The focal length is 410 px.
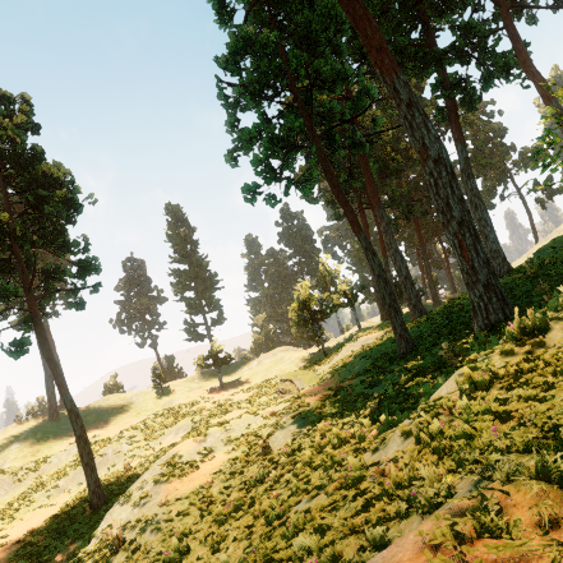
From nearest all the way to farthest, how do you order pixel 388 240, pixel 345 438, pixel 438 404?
pixel 438 404
pixel 345 438
pixel 388 240

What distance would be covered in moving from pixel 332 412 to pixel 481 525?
45.0 ft

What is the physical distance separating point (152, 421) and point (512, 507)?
3574 cm

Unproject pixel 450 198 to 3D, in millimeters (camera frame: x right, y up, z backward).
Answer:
(6284, 3033, -14991)

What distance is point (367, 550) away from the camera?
4088mm

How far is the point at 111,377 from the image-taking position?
63809 millimetres

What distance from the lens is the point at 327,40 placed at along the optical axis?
2237 cm

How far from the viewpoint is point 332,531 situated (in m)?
5.12

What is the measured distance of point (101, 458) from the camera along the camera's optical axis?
29108mm

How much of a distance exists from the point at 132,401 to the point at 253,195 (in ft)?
121

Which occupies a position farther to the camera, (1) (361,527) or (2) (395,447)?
(2) (395,447)

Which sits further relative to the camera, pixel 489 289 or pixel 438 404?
pixel 489 289

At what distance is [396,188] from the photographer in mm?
48192

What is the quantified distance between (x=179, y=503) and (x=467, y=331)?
12029 mm

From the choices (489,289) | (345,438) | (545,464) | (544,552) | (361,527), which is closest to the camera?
(544,552)

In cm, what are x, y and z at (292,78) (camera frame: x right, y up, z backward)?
(67, 1035, -2167)

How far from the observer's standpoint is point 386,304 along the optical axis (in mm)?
18318

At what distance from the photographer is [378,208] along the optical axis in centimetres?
3046

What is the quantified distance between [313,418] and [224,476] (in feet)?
12.6

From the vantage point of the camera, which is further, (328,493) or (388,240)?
(388,240)

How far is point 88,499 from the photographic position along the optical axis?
891 inches

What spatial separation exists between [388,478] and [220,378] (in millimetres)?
40817

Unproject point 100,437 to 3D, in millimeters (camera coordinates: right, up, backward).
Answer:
(-14868, -12974, -33991)
